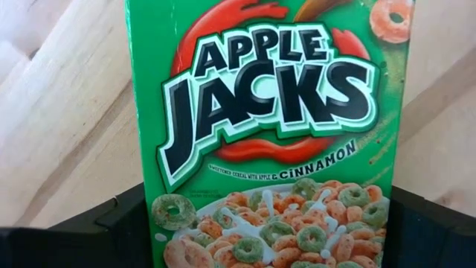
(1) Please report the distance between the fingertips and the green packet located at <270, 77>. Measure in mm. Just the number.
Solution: 58
